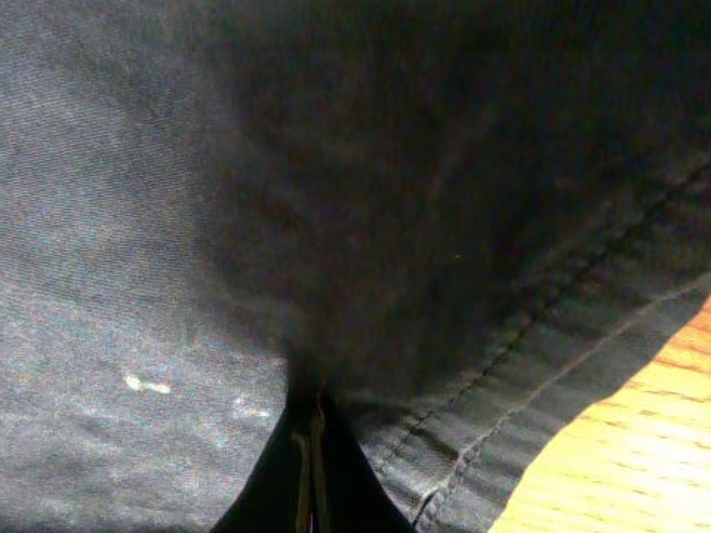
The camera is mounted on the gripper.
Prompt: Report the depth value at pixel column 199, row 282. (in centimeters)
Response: 8.6 centimeters

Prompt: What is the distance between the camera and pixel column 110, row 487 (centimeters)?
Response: 10.4 centimeters

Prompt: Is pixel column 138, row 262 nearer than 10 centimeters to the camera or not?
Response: Yes

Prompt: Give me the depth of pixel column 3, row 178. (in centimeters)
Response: 7.3 centimeters

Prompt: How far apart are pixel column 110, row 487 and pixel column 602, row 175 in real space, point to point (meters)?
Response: 0.118 meters

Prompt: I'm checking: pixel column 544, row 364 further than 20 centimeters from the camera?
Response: No

